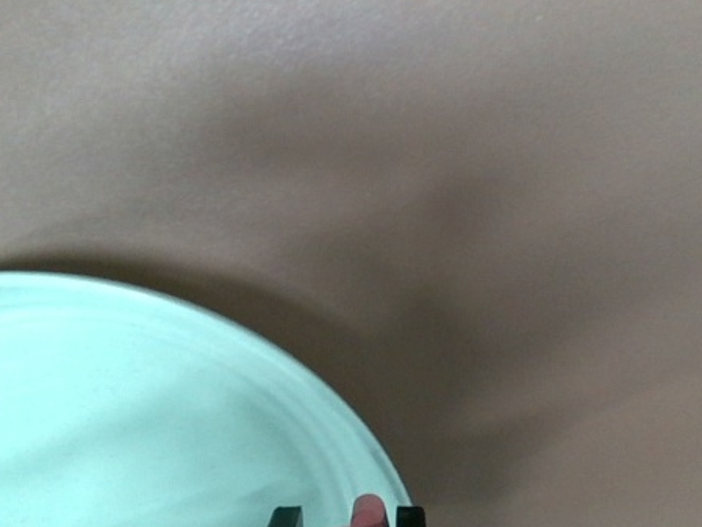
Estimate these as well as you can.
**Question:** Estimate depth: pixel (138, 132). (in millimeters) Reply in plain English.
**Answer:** The camera sees pixel (138, 132) at a depth of 163 mm.

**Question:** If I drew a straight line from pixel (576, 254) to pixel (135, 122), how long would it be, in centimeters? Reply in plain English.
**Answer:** The real-world distance between pixel (576, 254) and pixel (135, 122) is approximately 12.8 cm.

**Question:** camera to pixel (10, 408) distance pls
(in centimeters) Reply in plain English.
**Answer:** Pixel (10, 408) appears at a camera distance of 17.6 cm.

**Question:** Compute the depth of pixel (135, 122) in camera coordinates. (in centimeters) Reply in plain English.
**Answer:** Pixel (135, 122) lies at roughly 16.3 cm from the camera.

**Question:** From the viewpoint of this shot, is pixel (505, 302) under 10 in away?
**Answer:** Yes

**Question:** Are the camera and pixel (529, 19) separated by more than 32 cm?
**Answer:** No

